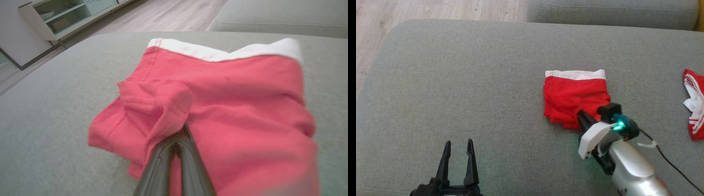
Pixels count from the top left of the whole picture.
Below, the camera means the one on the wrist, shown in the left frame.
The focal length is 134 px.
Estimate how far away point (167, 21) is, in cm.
144.4
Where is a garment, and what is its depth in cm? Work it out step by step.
Pixel: (217, 109)
Opposite edges: (95, 117), (312, 117)
Span in pixels = 312 - 95 = 217 px
Actual span ~ 15.7 cm
Depth = focal length * actual span / span in pixels = 134 * 15.7 / 217 = 9.7 cm
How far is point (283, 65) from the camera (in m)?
0.10
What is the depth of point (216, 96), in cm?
10.1
